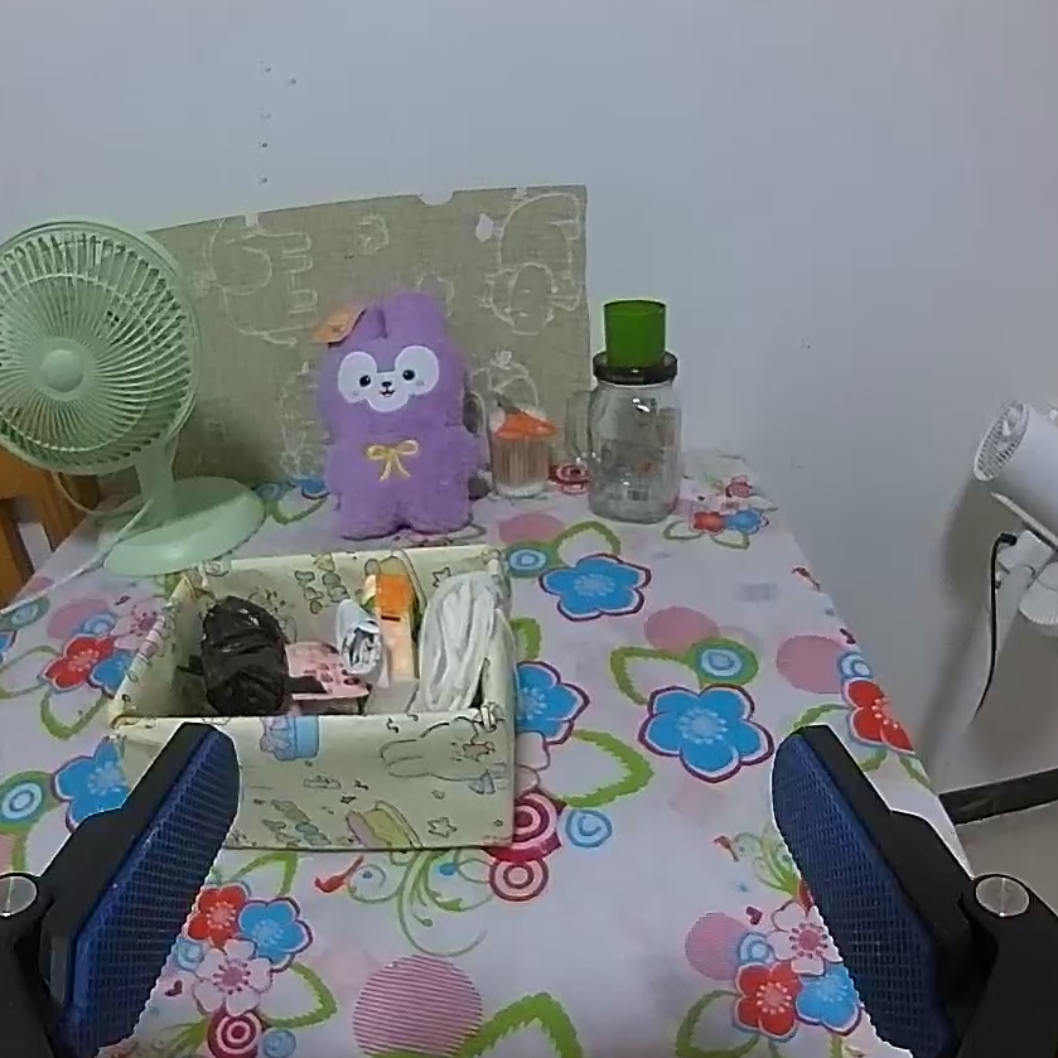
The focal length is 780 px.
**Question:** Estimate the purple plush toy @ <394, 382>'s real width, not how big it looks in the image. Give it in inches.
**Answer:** Something like 4.9 in.

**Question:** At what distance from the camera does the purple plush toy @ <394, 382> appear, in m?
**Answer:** About 0.672 m.

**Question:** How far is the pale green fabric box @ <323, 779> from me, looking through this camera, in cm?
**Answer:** 34.6 cm.

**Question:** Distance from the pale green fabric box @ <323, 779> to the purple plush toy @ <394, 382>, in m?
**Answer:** About 0.409 m, straight-line.

